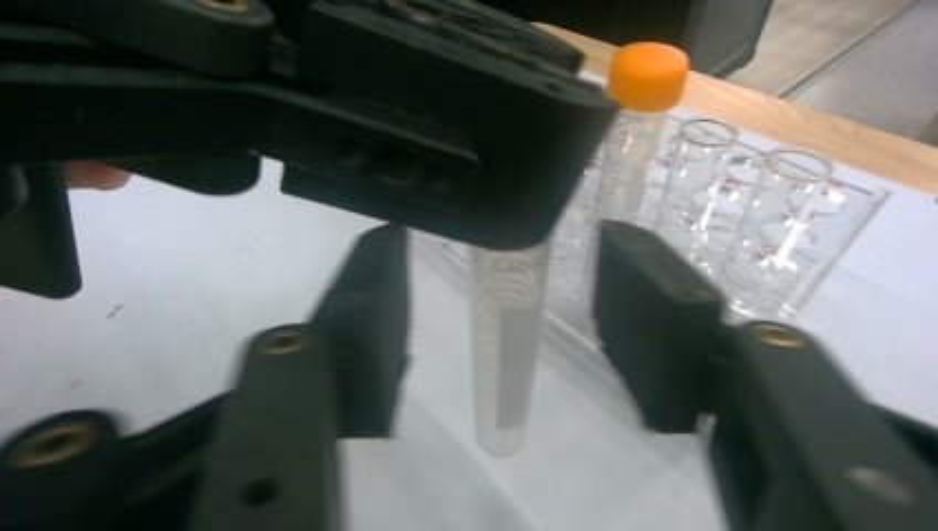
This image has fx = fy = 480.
For a two-finger grasp, how wide is the orange cap seen at x=649, y=69? No need to be exact.
2 cm.
